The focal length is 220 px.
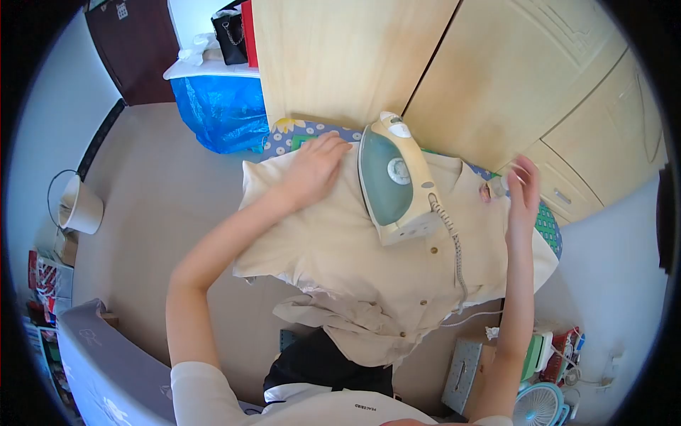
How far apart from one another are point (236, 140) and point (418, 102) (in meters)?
0.671

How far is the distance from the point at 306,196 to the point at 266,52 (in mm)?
275

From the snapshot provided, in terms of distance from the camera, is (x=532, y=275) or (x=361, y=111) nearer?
(x=532, y=275)

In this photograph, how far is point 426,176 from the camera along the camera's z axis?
0.923 feet

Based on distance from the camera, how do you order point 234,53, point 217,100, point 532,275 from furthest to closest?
point 217,100, point 234,53, point 532,275

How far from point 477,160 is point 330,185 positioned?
0.375 m

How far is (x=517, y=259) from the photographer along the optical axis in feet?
0.753

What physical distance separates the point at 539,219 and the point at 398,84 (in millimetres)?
542

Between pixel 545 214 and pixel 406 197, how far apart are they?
0.543 m

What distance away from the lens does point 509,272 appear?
24.9cm

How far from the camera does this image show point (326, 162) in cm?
31.4

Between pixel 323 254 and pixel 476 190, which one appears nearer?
pixel 323 254

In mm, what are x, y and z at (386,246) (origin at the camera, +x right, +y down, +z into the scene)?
(76, 46, 350)

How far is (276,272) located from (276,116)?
0.351 meters

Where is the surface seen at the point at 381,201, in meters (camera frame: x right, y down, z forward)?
(0.063, -0.026, 0.336)

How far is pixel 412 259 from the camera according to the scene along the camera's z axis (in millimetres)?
349

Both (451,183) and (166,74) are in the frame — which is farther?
(166,74)

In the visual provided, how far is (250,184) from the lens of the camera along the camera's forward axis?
13.15 inches

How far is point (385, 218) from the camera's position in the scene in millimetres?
327

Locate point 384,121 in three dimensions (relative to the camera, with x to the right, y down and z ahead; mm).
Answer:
(70, -153, 320)

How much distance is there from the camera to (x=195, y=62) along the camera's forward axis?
472mm

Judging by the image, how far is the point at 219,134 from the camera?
709mm

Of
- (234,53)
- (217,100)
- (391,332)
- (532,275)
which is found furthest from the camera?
(217,100)
